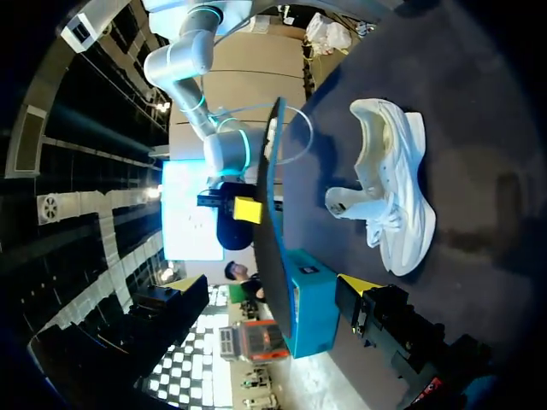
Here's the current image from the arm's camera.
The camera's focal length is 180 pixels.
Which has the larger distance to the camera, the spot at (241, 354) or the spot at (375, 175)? The spot at (241, 354) is more distant.
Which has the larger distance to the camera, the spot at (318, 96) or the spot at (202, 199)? The spot at (318, 96) is more distant.
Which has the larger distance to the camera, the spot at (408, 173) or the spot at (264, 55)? The spot at (264, 55) is more distant.
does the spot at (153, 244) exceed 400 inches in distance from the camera Nope.
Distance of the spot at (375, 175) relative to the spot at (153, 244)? I'd say 302.9 inches.
